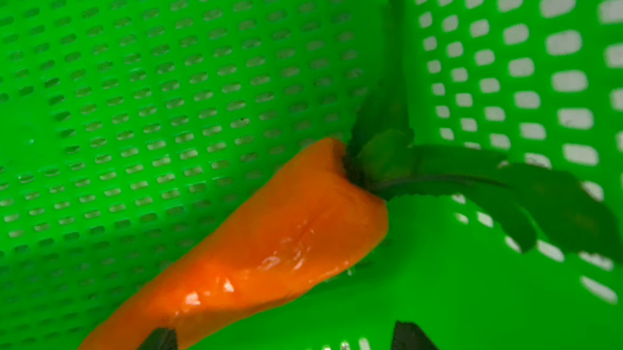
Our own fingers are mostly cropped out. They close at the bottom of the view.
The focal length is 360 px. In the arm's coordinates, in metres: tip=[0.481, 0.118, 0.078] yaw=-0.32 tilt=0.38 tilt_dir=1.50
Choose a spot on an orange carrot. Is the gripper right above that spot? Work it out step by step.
Orange carrot: pixel (251, 251)
Going straight down, the gripper lands at: (283, 297)
Error right in the image ≈ -0.011 m
Error up in the image ≈ 0.014 m
Image right, in the arm's axes = (cos(yaw), sin(yaw)) = (cos(-0.32), sin(-0.32)) = (0.949, -0.315)
Image up, in the arm's axes = (-sin(yaw), cos(yaw)) = (0.315, 0.949)
Move = error right × image right + error up × image up = -0.011 × (0.949, -0.315) + 0.014 × (0.315, 0.949) = (-0.006, 0.017) m
Target = tip + move = (0.481, 0.118) + (-0.006, 0.017) = (0.475, 0.135) m
Distance to move = √((-0.006)² + 0.017²) = 0.018 m
Lined up (within 0.02 m)? 0.018 < 0.02, so yes
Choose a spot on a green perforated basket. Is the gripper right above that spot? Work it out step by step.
Green perforated basket: pixel (54, 52)
Going straight down, the gripper lands at: (283, 297)
Error right in the image ≈ -0.097 m
Error up in the image ≈ 0.079 m
Image right, in the arm's axes = (cos(yaw), sin(yaw)) = (cos(-0.32), sin(-0.32)) = (0.949, -0.315)
Image up, in the arm's axes = (-sin(yaw), cos(yaw)) = (0.315, 0.949)
Move = error right × image right + error up × image up = -0.097 × (0.949, -0.315) + 0.079 × (0.315, 0.949) = (-0.067, 0.106) m
Target = tip + move = (0.481, 0.118) + (-0.067, 0.106) = (0.414, 0.224) m
Distance to move = √((-0.067)² + 0.106²) = 0.125 m
Lined up (within 0.02 m)? 0.125 ≥ 0.02, so no
